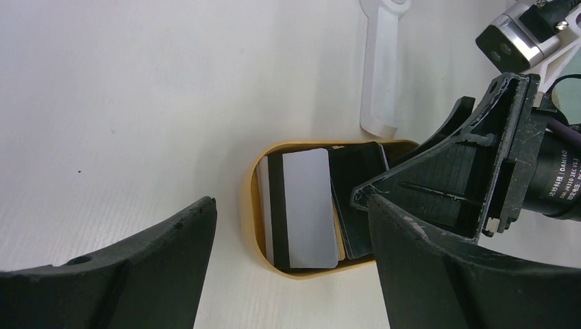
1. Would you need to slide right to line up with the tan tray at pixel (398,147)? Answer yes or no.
Yes.
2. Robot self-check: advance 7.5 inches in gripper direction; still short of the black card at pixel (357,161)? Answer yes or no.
No.
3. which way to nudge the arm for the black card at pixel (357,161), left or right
Right.
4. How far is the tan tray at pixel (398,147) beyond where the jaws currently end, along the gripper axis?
4.1 inches.
